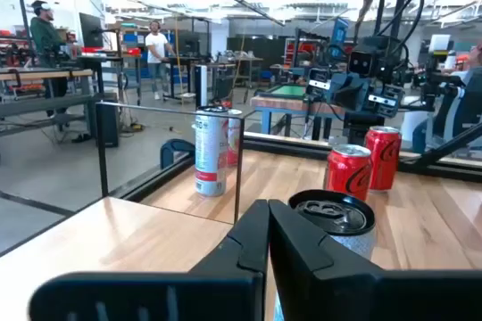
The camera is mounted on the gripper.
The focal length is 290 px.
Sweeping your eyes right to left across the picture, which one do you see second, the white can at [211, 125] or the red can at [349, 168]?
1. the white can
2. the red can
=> 1
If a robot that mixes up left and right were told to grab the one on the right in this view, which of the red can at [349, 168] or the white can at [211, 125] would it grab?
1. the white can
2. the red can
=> 1
